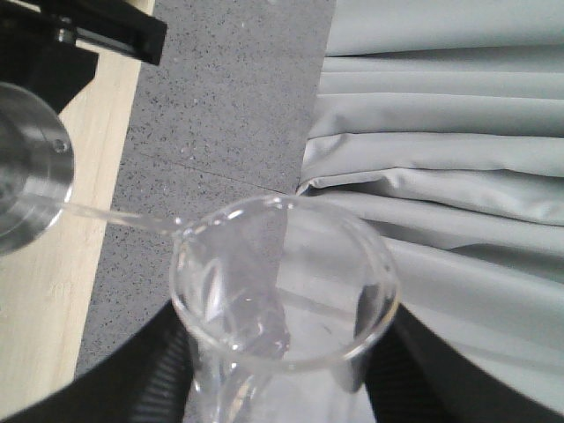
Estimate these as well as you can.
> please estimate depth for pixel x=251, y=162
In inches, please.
Approximately 19.4 inches.
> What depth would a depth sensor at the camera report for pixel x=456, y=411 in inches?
Approximately 2.5 inches.
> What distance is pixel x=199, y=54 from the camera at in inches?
Approximately 15.2 inches.
